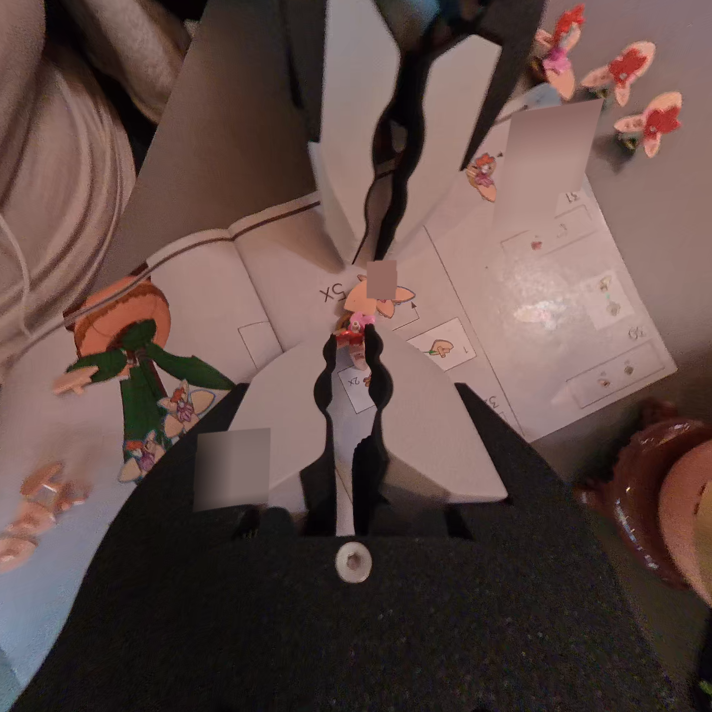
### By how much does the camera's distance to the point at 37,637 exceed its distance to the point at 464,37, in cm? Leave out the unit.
4.2

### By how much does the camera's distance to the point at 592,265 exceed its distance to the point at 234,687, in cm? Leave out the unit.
13.4

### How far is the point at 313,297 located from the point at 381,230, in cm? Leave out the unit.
5.0

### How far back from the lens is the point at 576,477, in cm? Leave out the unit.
16.6

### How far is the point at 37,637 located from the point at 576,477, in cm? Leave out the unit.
29.1

